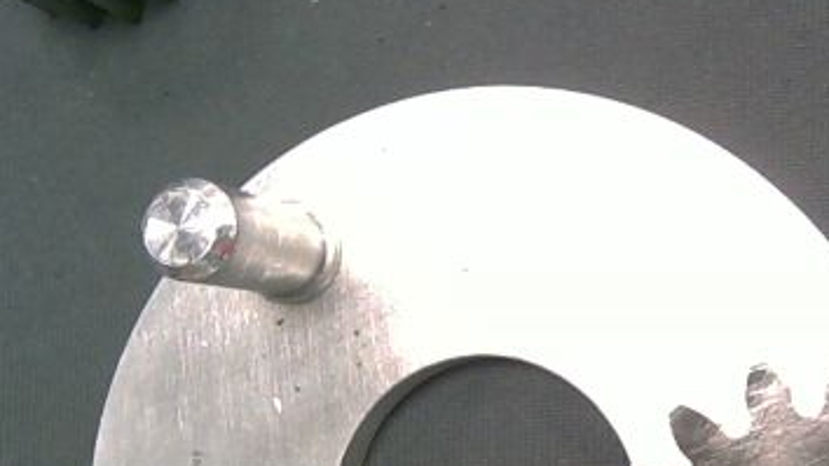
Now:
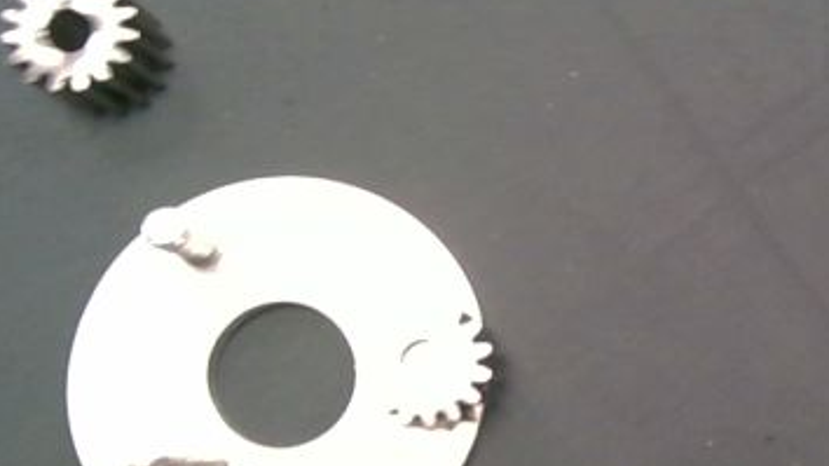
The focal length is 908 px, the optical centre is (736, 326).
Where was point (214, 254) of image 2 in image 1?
[322, 270]
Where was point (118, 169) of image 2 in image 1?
[140, 125]
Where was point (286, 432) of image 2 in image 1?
out of view
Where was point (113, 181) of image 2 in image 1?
[134, 149]
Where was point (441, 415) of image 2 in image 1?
out of view
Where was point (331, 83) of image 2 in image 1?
out of view
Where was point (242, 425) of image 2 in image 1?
out of view
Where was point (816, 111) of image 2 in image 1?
out of view
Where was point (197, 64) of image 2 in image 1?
out of view
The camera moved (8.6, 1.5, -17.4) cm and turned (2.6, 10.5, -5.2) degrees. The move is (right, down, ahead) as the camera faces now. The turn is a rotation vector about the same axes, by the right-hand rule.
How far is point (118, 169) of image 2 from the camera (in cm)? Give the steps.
In image 1: (140, 125)
Lens distortion: too large to triangulate
Estimated depth ~ 31.7 cm
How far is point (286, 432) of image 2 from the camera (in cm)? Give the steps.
In image 1: out of view, so can't triangulate
Estimated depth ~ 30.9 cm
